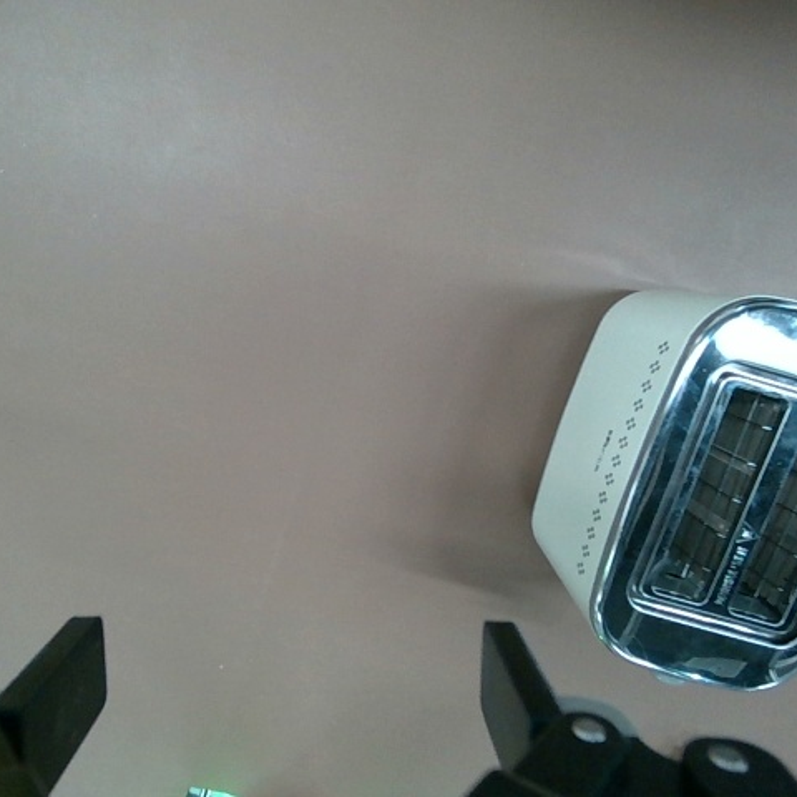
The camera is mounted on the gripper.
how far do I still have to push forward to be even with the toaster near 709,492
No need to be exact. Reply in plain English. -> The along-axis distance from the fingertips to the toaster near 709,492 works out to 0.25 m.
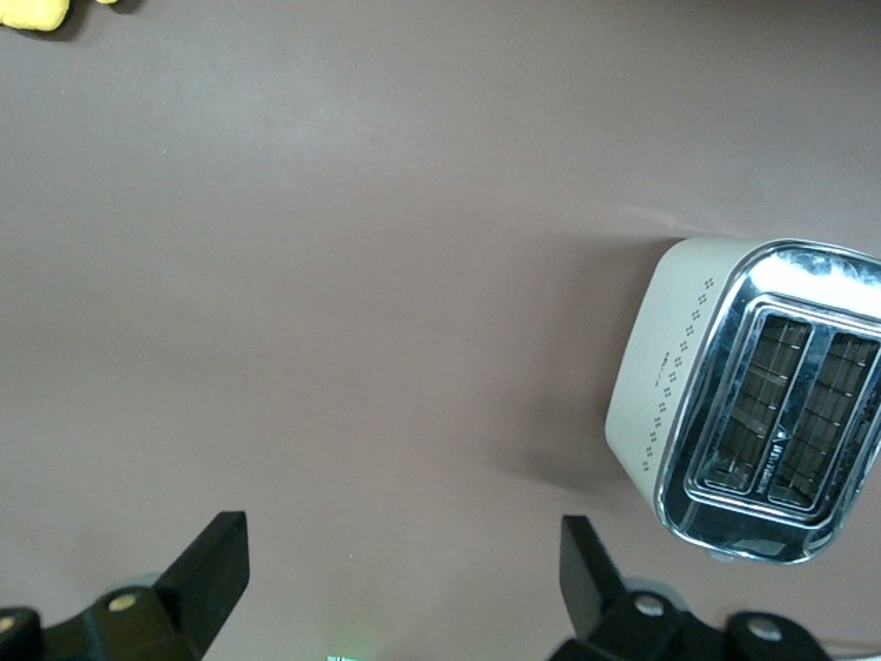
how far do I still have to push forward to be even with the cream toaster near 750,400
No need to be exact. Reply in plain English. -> The along-axis distance from the fingertips to the cream toaster near 750,400 works out to 0.26 m.
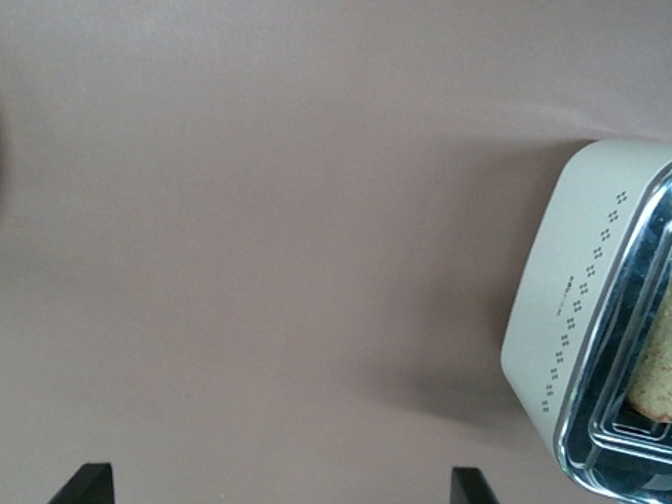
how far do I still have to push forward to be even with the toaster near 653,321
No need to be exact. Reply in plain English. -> The along-axis distance from the fingertips to the toaster near 653,321 works out to 0.21 m.
